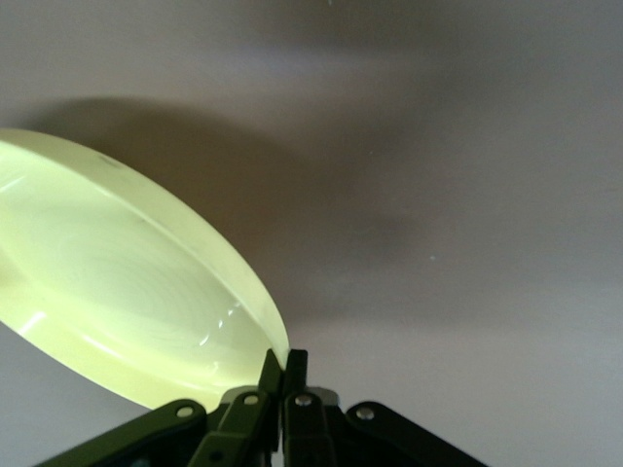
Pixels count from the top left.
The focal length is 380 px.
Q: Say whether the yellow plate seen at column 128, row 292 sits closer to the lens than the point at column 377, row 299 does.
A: yes
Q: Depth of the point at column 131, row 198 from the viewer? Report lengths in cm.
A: Looking through the camera, the point at column 131, row 198 is about 10.4 centimetres away.
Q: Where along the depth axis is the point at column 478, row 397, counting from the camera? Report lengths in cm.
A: The depth of the point at column 478, row 397 is 28.9 centimetres.
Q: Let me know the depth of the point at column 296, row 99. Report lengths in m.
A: From the viewpoint of this photo, the point at column 296, row 99 is 0.163 metres away.
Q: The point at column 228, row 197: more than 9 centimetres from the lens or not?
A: yes
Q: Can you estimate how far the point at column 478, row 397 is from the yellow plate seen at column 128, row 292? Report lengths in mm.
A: The estimated distance from the point at column 478, row 397 to the yellow plate seen at column 128, row 292 is 262 millimetres.
